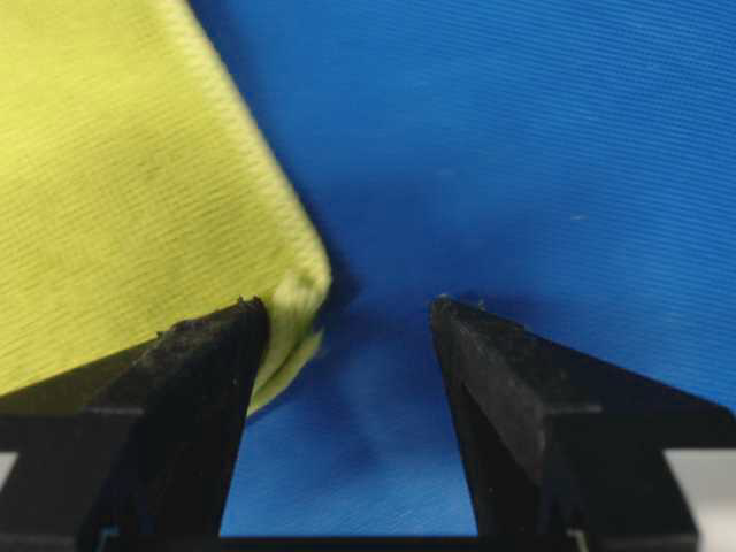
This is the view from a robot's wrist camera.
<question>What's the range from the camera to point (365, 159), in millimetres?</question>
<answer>About 172 millimetres</answer>
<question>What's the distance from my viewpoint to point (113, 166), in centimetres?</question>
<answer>About 16.3 centimetres</answer>
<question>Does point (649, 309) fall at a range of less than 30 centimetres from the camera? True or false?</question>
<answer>True</answer>
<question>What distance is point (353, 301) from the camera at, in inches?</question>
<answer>About 6.7 inches</answer>
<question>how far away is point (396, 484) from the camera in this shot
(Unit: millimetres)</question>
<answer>About 167 millimetres</answer>
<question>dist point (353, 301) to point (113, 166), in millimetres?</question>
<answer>About 61 millimetres</answer>
